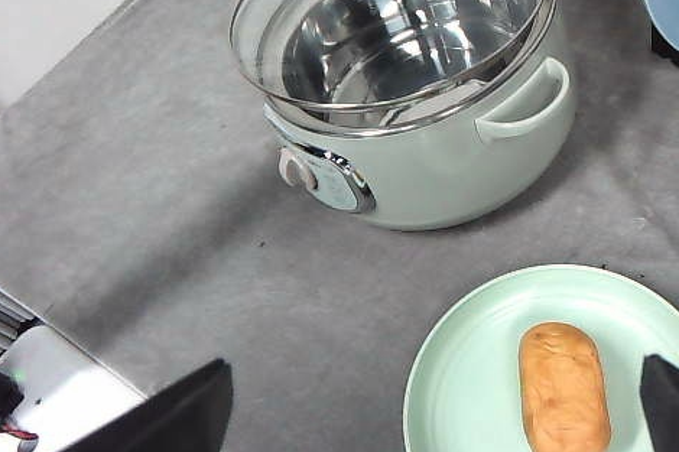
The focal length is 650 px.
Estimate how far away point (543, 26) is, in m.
0.445
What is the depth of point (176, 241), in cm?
61.5
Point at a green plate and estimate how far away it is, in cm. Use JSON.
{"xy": [468, 442], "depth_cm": 43.1}
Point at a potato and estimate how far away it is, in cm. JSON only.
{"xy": [565, 392], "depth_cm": 39.2}
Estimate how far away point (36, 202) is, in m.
0.703
